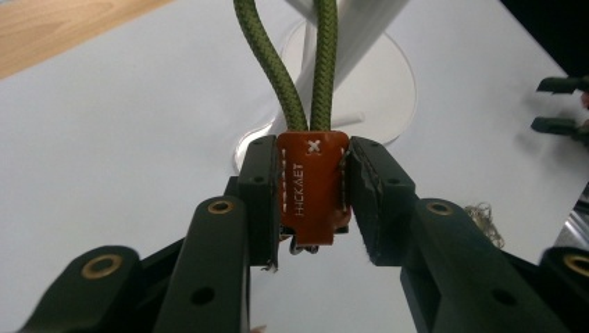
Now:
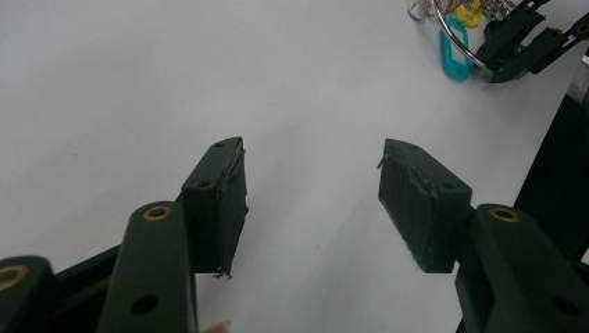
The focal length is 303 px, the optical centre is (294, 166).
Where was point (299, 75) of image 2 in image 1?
[376, 294]
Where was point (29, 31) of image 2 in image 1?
hidden
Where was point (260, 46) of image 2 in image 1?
[356, 275]
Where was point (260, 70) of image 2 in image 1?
[355, 292]
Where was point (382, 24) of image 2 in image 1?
hidden
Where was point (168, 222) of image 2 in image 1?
on the gripper
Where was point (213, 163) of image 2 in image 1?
on the gripper
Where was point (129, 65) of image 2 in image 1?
[289, 295]
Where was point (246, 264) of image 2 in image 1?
out of view
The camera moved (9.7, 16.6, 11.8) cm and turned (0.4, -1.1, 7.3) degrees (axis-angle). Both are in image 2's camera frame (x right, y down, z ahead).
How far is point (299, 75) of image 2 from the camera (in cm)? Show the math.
Match in image 1: (376, 294)
Lens distortion: small
With the camera's turn undone = (376, 294) rotated by (-0.4, 1.1, -7.3) degrees = (398, 285)
Parallax in y = 285 − 75 = 210 px
Pixels from centre = 285 − 166 = 119 px
Depth = (focal length × move down − pixels from centre × move ahead) / parallax = (303 × 16.6 − 119 × 11.8) / 210 = (5029.8 − 1404.2) / 210 = 3625.6 / 210 = 17.3 cm
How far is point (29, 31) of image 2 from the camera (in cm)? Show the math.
Match in image 1: hidden, so can't triangulate
Estimated depth ≈ 14.3 cm
